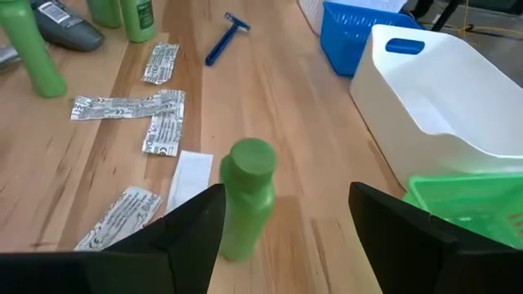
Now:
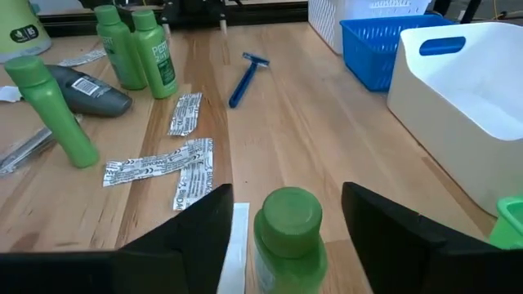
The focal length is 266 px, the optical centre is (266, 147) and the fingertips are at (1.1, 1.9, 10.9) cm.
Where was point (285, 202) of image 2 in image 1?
[249, 149]
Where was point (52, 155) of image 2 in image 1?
[14, 78]
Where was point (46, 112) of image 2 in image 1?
[15, 31]
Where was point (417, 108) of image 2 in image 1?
[373, 97]
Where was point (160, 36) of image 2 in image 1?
out of view
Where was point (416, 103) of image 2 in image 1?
[372, 93]
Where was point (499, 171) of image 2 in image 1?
[419, 158]
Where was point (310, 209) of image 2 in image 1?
[268, 158]
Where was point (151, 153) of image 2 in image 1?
[123, 95]
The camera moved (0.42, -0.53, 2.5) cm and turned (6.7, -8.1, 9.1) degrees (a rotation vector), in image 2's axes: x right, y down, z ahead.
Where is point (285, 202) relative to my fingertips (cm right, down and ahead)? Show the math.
Same point in image 1: (249, 149)
Lens distortion: small
With the camera's turn undone = (249, 149) rotated by (-6.7, 8.1, -9.1) degrees = (290, 180)
Parallax in y = 180 − 202 = -22 px
Pixels from centre = 180 − 147 = 33 px
Depth = (focal length × move down − pixels from centre × move ahead) ÷ parallax = (266 × (-0.53) − 33 × 2.5) ÷ (-22) = (-140.98 − 82.5) ÷ (-22) = -223.48 ÷ (-22) = 10.2 cm
Right of the camera = (x − centre x) × depth ÷ focal length = (285 − 266) × 10.2 ÷ 266 = 0.7 cm
Down from the camera = (y − centre y) × depth ÷ focal length = (202 − 147) × 10.2 ÷ 266 = 2.1 cm
Offset = (right, down, depth) − fingertips = (0.7, 2.1, 10.2) − (1.1, 1.9, 10.9) = (-0.4, 0.2, -0.7) cm
Between the fingers? yes
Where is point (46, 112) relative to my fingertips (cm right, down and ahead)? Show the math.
Same point in image 1: (15, 31)
Lens distortion: small
With the camera's turn undone = (15, 31) rotated by (-6.7, 8.1, -9.1) degrees = (74, 109)
Parallax in x = 74 − 46 = 28 px
Pixels from centre = 74 − 266 = -192 px
Depth = (focal length × move right − pixels from centre × move ahead) ÷ parallax = (266 × 0.42 − (-192) × 2.5) ÷ 28 = (111.72 − (-480)) ÷ 28 = 591.72 ÷ 28 = 21.1 cm
Right of the camera ≈ -17.7 cm
Down from the camera ≈ -2.8 cm
Offset = (right, down, depth) − fingertips = (-17.7, -2.8, 21.1) − (1.1, 1.9, 10.9) = (-18.8, -4.7, 10.2) cm
Between the fingers? no
